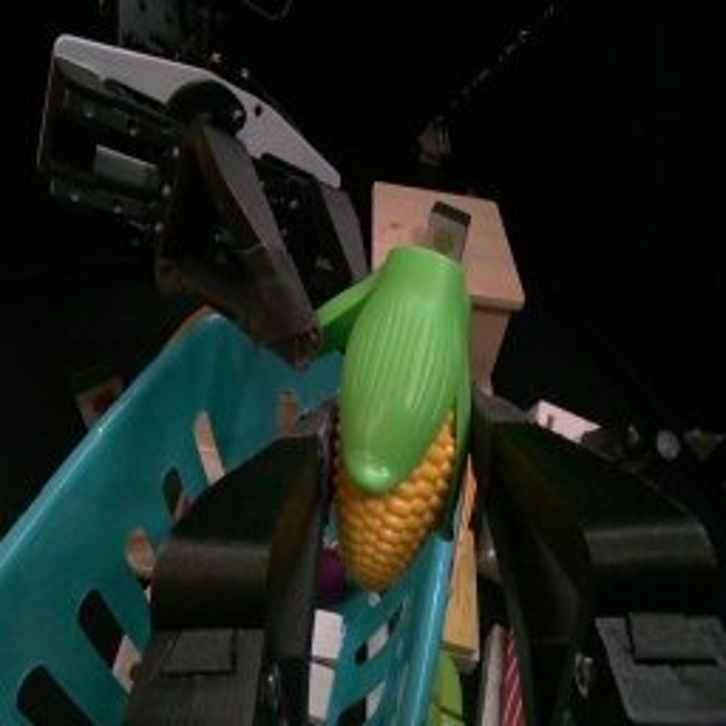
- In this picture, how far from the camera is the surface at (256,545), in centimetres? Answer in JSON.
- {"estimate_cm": 7.6}
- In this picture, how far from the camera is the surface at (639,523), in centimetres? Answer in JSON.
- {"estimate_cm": 7.4}
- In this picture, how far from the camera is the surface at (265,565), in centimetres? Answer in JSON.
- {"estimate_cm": 7.3}
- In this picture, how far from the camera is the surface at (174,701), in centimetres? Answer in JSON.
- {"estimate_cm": 6.6}
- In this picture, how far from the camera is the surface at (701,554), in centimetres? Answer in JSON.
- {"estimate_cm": 7.1}
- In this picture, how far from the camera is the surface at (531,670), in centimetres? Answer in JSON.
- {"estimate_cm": 10.0}
